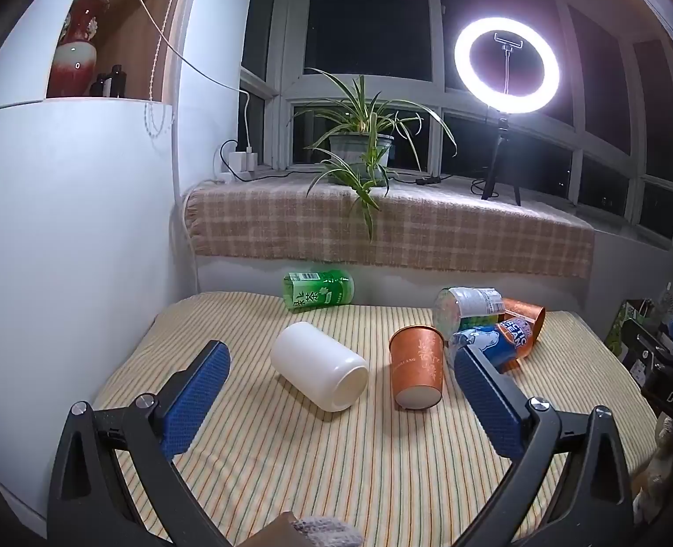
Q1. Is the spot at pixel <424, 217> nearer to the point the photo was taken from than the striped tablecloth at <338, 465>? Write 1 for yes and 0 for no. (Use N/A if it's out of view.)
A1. 0

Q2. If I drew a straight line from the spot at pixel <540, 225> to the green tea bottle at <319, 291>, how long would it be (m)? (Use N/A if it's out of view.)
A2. 0.468 metres

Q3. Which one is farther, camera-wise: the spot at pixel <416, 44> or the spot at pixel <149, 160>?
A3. the spot at pixel <416, 44>

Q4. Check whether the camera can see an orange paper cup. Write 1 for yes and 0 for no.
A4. 1

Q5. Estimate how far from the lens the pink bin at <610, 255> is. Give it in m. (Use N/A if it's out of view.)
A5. N/A

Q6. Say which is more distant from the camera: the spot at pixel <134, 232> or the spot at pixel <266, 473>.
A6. the spot at pixel <134, 232>

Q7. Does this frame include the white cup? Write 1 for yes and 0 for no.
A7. 1

